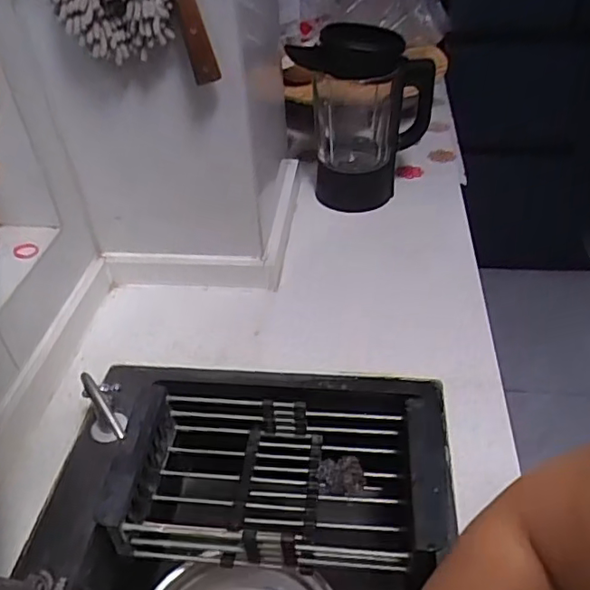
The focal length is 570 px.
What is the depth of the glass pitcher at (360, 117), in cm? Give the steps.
Edge pixels: (360, 23), (360, 212)
Physical span ≈ 30.2 cm
Span in the image = 212 - 23 = 189 px
Distance from the camera = focal length * physical span / span in the image = 570 * 30.2 / 189 = 91.1 cm
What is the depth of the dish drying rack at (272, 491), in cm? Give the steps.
Edge pixels: (105, 477), (411, 495)
Physical span ≈ 36.9 cm
Span in the image = sqrt((411 - 105)^2 + (495 - 477)^2) = 307 px
Distance from the camera = focal length * physical span / span in the image = 570 * 36.9 / 307 = 68.5 cm
